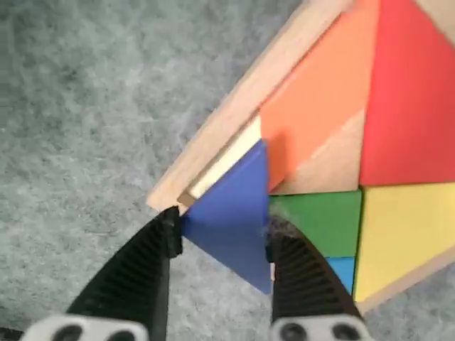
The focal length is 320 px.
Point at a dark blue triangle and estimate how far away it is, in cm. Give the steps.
Location: (231, 214)
Edges: (181, 218), (267, 216)
Size in pixels = sqrt((267 - 181)^2 + (218 - 216)^2) = 86 px
Actual size ≈ 3.4 cm
Distance from the camera = focal length * actual size / size in pixels = 320 * 3.4 / 86 = 12.7 cm
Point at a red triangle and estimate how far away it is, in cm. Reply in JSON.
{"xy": [409, 106], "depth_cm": 10.5}
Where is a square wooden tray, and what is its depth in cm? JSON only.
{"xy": [242, 96], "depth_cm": 10.9}
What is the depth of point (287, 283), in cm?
9.3
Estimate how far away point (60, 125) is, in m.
0.128
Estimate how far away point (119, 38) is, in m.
0.110
